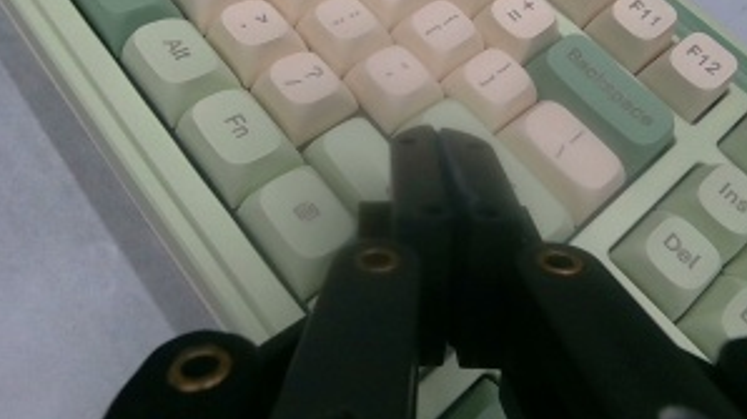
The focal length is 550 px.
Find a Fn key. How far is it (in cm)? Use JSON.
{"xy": [234, 129], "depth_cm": 11.0}
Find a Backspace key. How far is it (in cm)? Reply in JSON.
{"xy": [610, 96], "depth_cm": 12.8}
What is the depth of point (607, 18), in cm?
14.2
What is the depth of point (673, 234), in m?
0.115
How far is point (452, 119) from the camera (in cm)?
12.1
